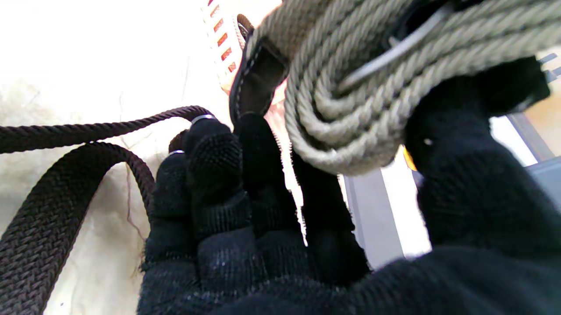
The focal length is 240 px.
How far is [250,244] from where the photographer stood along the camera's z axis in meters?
0.080

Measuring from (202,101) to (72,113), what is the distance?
0.434 feet

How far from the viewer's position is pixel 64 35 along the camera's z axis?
0.641 feet

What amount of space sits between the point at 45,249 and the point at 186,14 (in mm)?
318

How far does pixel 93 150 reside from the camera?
0.163 meters

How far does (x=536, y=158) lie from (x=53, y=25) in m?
0.527

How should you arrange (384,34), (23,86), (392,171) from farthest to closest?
1. (392,171)
2. (23,86)
3. (384,34)

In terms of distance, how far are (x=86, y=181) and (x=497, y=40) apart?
22.0 centimetres

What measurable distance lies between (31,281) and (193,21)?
1.099 feet

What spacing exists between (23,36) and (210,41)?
8.21 inches

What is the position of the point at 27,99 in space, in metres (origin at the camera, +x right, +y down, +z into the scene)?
(-0.174, -0.040, 0.161)

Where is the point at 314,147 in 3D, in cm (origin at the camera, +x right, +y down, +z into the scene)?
(1.3, -0.4, 8.9)

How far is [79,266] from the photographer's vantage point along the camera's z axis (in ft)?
0.493

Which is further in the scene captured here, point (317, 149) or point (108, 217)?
point (108, 217)

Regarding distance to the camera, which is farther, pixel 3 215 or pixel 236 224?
pixel 3 215

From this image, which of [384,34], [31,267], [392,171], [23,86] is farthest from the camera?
[392,171]

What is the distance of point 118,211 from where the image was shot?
0.586 feet

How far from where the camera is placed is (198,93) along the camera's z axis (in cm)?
29.1

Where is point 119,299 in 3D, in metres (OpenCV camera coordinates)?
(-0.108, 0.095, 0.159)

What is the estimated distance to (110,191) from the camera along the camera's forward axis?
0.179m

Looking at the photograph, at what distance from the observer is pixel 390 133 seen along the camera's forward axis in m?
0.072

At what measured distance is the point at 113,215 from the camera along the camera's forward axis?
0.575 ft

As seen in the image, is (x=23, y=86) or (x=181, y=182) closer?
(x=181, y=182)
